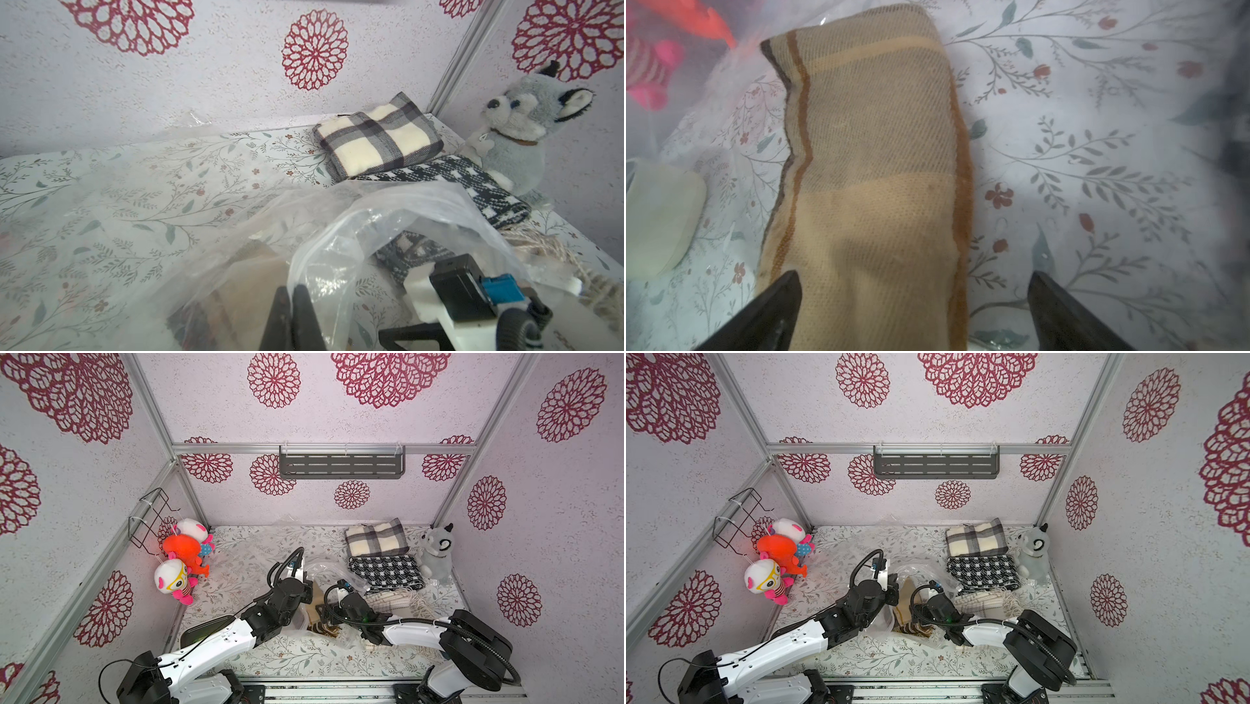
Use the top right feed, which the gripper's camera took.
**Question:** how far the tan scarf located at 873,129 from gripper fingers
(Unit: mm) Just the number.
**Answer:** 88

